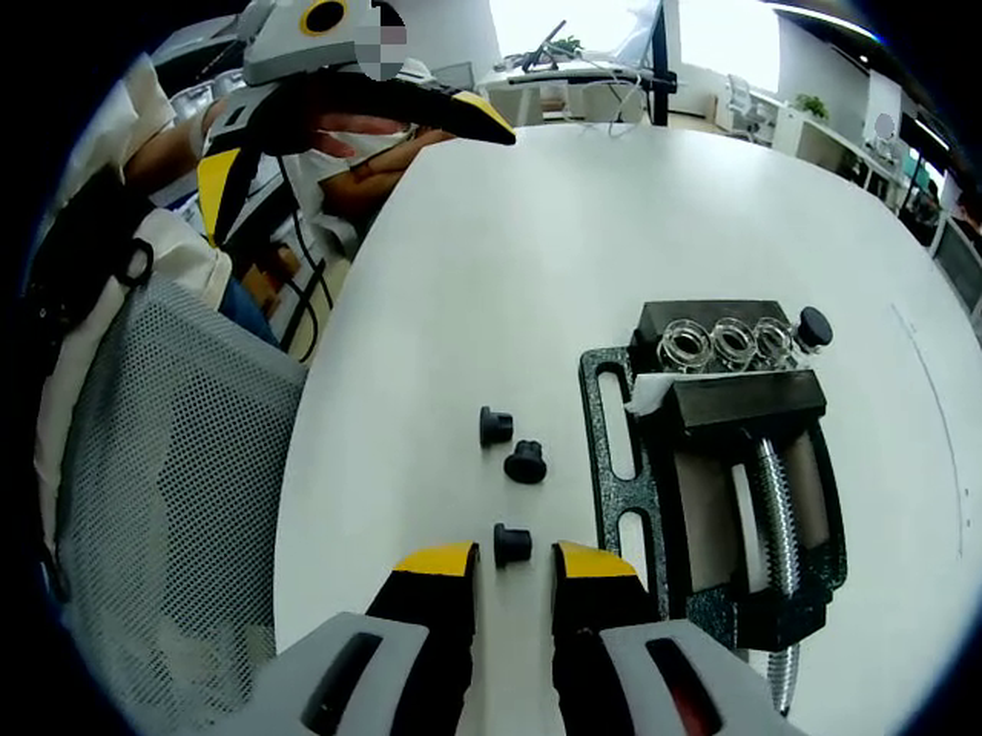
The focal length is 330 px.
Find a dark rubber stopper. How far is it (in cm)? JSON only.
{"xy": [523, 466], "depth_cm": 13.3}
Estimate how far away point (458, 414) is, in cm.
16.1
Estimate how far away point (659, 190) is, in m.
0.25
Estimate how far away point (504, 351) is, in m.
0.18
